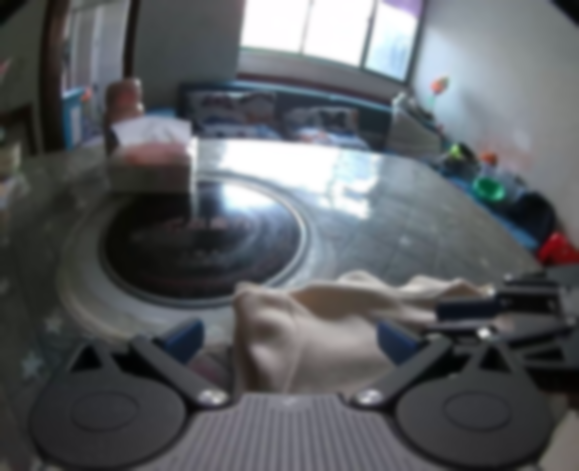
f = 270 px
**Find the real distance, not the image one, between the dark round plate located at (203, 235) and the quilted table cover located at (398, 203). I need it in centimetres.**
As the crow flies, the dark round plate located at (203, 235) to the quilted table cover located at (398, 203) is 30.5 cm.

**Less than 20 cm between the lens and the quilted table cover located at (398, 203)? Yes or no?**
No.

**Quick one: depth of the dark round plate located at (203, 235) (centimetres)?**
The z-distance from the camera to the dark round plate located at (203, 235) is 26.5 cm.

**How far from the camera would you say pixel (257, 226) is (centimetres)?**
The camera's distance to pixel (257, 226) comes out to 29.3 cm.

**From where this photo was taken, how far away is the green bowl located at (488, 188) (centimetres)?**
The green bowl located at (488, 188) appears at a camera distance of 152.1 cm.

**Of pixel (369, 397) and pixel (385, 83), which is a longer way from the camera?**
As for pixel (369, 397) and pixel (385, 83), the farther away is pixel (385, 83).

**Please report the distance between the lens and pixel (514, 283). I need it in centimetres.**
The image puts pixel (514, 283) at a depth of 16.4 cm.

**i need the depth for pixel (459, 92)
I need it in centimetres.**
Along the camera's viewing axis, pixel (459, 92) is 185.3 cm out.

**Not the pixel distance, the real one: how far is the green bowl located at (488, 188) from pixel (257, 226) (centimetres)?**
The 3D distance between the green bowl located at (488, 188) and pixel (257, 226) comes to 196.2 cm.

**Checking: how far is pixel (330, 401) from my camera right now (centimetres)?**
The distance from the camera to pixel (330, 401) is 6.1 cm.

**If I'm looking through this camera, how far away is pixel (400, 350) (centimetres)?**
Measured from the camera, pixel (400, 350) is 10.8 cm away.

